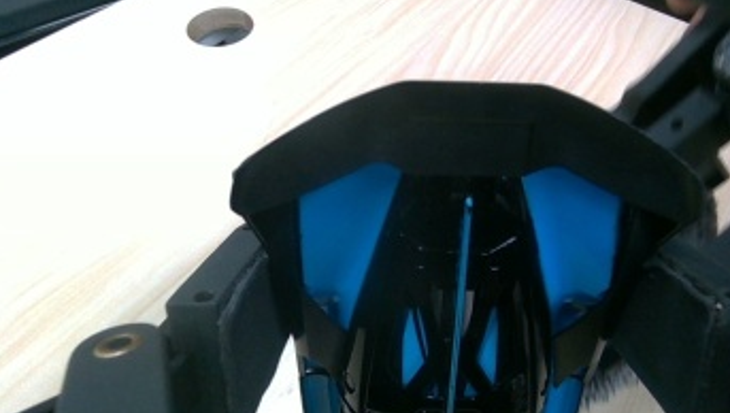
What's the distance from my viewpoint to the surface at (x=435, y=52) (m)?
0.345 meters.
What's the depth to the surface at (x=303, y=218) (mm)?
83 millimeters.
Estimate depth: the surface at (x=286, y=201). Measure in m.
0.078 meters.
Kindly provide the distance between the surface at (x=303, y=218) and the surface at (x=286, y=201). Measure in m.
0.006 meters.
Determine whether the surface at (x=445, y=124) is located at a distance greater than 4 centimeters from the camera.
Yes.
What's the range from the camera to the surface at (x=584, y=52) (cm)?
34.6 centimeters.
